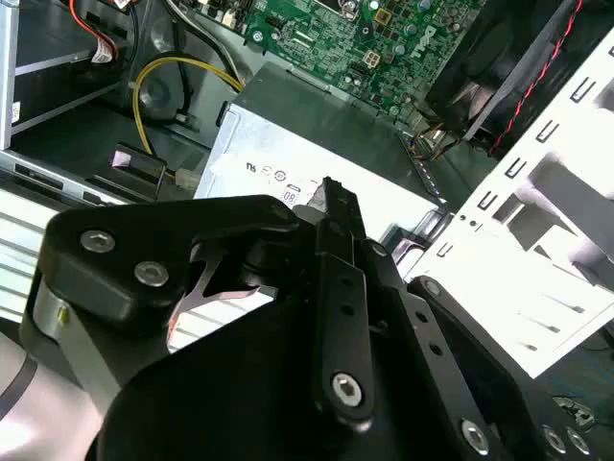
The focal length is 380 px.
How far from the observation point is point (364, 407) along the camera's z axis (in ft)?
0.198

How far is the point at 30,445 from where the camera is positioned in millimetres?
369

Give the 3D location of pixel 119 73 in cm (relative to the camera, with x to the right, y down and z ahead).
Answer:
(-15.9, -13.2, 32.0)

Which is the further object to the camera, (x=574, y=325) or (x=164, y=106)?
(x=574, y=325)

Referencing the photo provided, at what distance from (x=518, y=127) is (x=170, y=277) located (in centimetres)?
19.1

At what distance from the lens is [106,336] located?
6.9cm

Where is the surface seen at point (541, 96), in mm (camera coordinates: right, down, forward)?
(115, -64, 184)

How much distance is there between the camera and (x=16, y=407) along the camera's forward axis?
0.372 meters

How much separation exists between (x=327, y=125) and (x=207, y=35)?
142 mm

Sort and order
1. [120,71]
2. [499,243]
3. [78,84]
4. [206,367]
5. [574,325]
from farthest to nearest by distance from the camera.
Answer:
[574,325]
[499,243]
[120,71]
[78,84]
[206,367]

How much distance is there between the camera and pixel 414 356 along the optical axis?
0.079 metres

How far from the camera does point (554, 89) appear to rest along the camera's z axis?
0.180 metres

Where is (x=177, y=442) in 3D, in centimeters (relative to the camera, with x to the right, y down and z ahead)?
(-1.8, 3.0, 5.2)

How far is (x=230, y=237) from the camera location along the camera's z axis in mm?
98

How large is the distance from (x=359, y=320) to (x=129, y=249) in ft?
0.162

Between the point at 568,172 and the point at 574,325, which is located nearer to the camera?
the point at 568,172

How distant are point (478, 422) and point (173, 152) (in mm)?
321

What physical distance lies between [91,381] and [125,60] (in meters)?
0.326

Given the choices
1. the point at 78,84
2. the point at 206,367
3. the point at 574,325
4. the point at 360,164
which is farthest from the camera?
the point at 574,325

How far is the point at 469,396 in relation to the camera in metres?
0.072

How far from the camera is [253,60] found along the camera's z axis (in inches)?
12.87

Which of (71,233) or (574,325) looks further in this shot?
(574,325)

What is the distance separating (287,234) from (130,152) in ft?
0.505
